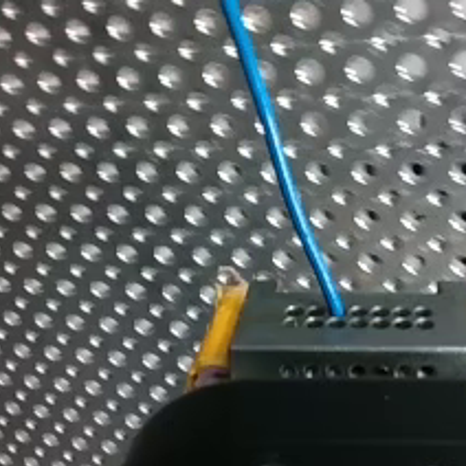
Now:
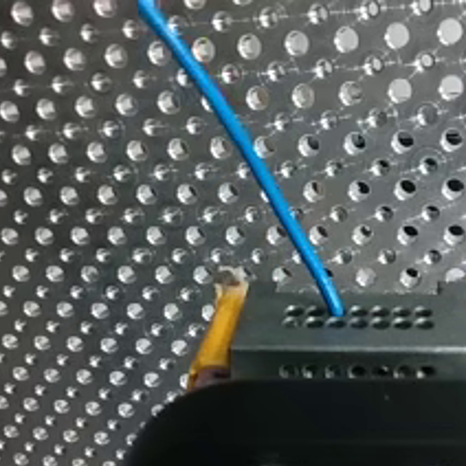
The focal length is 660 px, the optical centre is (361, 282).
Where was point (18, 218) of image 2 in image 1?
[20, 194]
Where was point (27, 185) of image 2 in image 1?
[29, 160]
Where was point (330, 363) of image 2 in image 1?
on the gripper
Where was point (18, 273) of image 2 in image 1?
[20, 249]
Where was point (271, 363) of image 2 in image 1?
on the gripper
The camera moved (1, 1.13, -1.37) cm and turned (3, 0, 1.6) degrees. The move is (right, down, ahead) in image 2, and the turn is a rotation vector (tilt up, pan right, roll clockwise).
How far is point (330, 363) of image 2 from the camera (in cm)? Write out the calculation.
Same point in image 1: it moves with the camera, so can't triangulate
Estimated depth ≈ 10.8 cm
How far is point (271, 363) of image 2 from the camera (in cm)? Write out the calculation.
Same point in image 1: it moves with the camera, so can't triangulate
Estimated depth ≈ 10.7 cm
